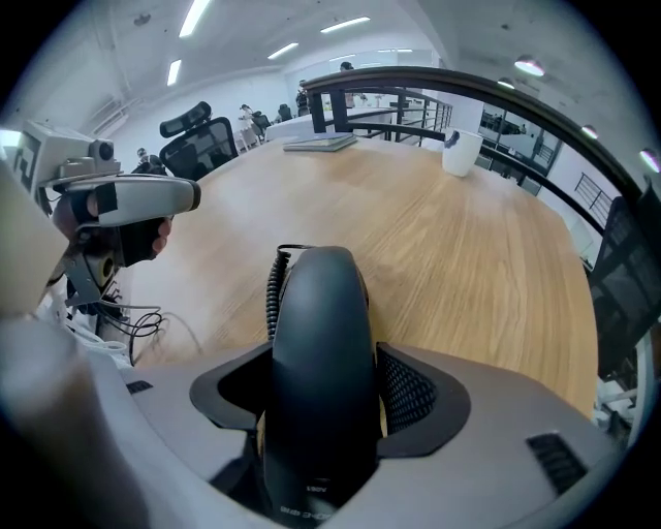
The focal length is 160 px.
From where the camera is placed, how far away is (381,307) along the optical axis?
12.9 centimetres

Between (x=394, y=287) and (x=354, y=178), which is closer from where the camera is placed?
(x=394, y=287)

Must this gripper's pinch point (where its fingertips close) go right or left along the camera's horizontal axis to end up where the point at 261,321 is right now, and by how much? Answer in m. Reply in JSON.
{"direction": "left", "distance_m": 0.057}

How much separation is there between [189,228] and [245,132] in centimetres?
467.6

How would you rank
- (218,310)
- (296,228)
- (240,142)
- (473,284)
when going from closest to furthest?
(473,284), (218,310), (296,228), (240,142)

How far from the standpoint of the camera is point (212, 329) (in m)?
0.137

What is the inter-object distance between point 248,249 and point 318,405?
0.626 ft

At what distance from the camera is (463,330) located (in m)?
0.104

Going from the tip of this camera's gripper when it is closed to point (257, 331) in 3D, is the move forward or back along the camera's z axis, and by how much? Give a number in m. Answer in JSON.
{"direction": "forward", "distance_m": 0.025}

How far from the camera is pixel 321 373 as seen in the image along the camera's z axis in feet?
0.236

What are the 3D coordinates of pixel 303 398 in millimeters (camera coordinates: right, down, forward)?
(-14, 72, 69)

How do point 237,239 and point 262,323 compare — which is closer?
point 262,323

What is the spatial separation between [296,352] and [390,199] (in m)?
0.229

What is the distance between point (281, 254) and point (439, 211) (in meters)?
0.219

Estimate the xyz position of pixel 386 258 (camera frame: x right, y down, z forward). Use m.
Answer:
(0.060, -0.006, 0.157)

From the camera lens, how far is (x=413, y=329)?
0.374 ft

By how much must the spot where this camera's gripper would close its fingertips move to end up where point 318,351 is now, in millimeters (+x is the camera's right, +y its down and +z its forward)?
(2, -7, -30)

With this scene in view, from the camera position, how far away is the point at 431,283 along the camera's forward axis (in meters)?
0.133

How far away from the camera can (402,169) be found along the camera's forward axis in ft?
0.898

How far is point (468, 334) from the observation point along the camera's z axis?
3.95 inches

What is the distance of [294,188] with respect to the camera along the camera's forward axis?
27.5 cm

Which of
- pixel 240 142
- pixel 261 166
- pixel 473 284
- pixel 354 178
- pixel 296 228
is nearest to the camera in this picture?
pixel 473 284

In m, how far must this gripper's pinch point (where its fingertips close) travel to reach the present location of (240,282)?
0.118

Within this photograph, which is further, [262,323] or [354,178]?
[354,178]

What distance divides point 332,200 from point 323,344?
8.24 inches

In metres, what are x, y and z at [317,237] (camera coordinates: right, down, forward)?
(-0.014, -0.034, 0.189)

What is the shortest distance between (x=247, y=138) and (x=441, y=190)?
488.1 centimetres
